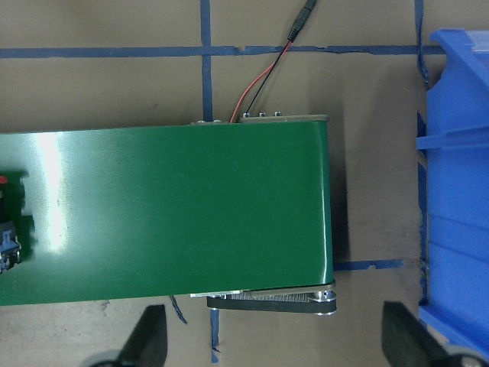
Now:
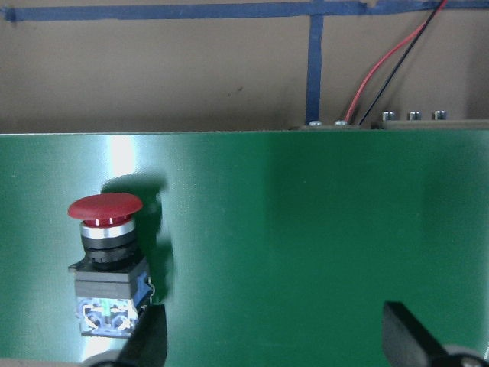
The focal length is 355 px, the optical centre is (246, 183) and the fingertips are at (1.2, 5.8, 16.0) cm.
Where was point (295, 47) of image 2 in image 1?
[193, 76]
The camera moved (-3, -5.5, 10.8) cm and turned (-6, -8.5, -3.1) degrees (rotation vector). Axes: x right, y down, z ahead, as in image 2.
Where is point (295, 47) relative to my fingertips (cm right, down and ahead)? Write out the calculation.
In image 1: (193, 76)
Lens distortion: small
Without the rotation = (193, 76) rotated by (6, 8.5, 3.1) degrees = (252, 34)
Shift in x = 252 - 295 = -43 px
Pixels from centre = 252 - 246 = 6 px
Depth = (focal length * move right - pixels from centre * move ahead) / shift = (355 * (-3) - 6 * 10.8) / (-43) = (-1065 - 64.8) / (-43) = -1129.8 / (-43) = 26.3 cm
Right of the camera = (x - centre x) * depth / focal length = (295 - 246) * 26.3 / 355 = 3.6 cm
Down from the camera = (y - centre y) * depth / focal length = (47 - 183) * 26.3 / 355 = -10.1 cm
Offset = (right, down, depth) - fingertips = (3.6, -10.1, 26.3) - (1.2, 5.8, 16.0) = (2.4, -15.9, 10.3) cm
If I closed now, would that point be between the fingertips? no
